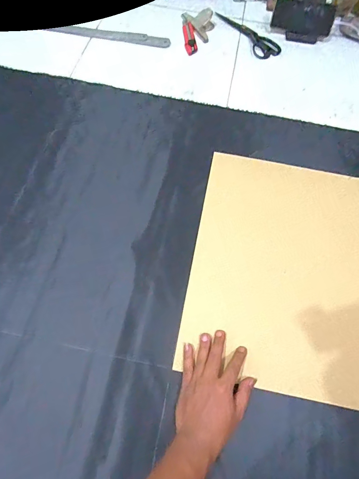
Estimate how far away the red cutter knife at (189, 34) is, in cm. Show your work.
Edges: (184, 18), (192, 55)
True size parallel to the image plane ≈ 10.4 cm
Size in pixels = √((192 - 184)² + (55 - 18)²) = 38 px
Focal length ≈ 310 px
Distance = focal length · true size / size in pixels = 310 · 10.4 / 38 = 84.8 cm
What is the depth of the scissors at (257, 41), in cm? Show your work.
Edges: (215, 14), (281, 50)
True size parallel to the image plane ≈ 20.9 cm
Size in pixels = √((281 - 215)² + (50 - 14)²) = 75 px
Distance = focal length · true size / size in pixels = 310 · 20.9 / 75 = 86.4 cm
